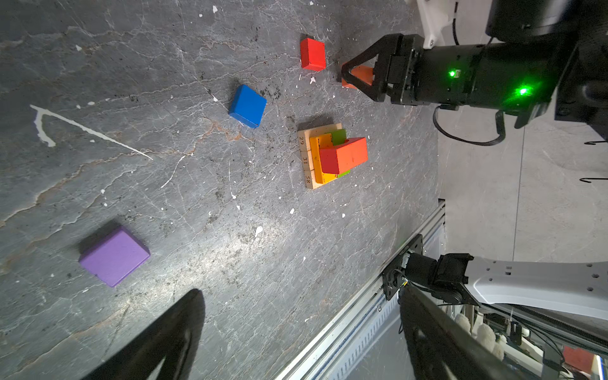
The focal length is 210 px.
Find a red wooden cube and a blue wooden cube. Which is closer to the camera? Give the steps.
Red wooden cube: pixel (311, 48), depth ≈ 26.5 cm
Blue wooden cube: pixel (248, 106), depth ≈ 21.6 cm
Comparison: 21.6 < 26.5
Answer: blue wooden cube
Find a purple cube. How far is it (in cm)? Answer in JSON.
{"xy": [119, 254], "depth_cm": 16.0}
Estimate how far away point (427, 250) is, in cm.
63.2
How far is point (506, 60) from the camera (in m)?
0.190
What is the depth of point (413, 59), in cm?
23.1
